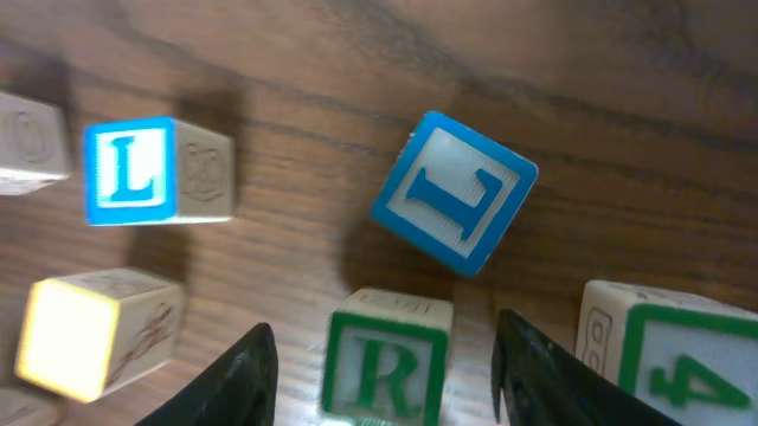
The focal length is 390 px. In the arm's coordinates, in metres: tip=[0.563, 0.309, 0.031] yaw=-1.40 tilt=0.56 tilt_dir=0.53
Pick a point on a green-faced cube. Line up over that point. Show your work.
Green-faced cube: at (391, 326)
Spot straight below the gripper: (375, 351)
Offset right in the picture ≈ 0.004 m
Offset up in the picture ≈ 0.006 m
Picture right, in the arm's axes = (cos(yaw), sin(yaw)) = (cos(-1.40), sin(-1.40)) = (0.170, -0.985)
Picture up, in the arm's axes = (-sin(yaw), cos(yaw)) = (0.985, 0.170)
Move = offset right × picture right + offset up × picture up = 0.004 × (0.170, -0.985) + 0.006 × (0.985, 0.170) = (0.007, -0.003) m
Goal = tip + move = (0.563, 0.309) + (0.007, -0.003) = (0.570, 0.306) m
Length of the move = √(0.007² + (-0.003)²) = 0.008 m
Lined up already (within 0.02 m)? 0.008 < 0.02, so yes
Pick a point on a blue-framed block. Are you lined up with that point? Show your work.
Blue-framed block: at (424, 193)
Spot straight below the gripper: (375, 351)
Offset right in the picture ≈ 0.013 m
Offset up in the picture ≈ 0.038 m
Picture right, in the arm's axes = (cos(yaw), sin(yaw)) = (cos(-1.40), sin(-1.40)) = (0.170, -0.985)
Picture up, in the arm's axes = (-sin(yaw), cos(yaw)) = (0.985, 0.170)
Move = offset right × picture right + offset up × picture up = 0.013 × (0.170, -0.985) + 0.038 × (0.985, 0.170) = (0.040, -0.006) m
Goal = tip + move = (0.563, 0.309) + (0.040, -0.006) = (0.603, 0.303) m
Length of the move = √(0.040² + (-0.006)²) = 0.040 m
Lined up (within 0.02 m)? 0.040 ≥ 0.02, so no
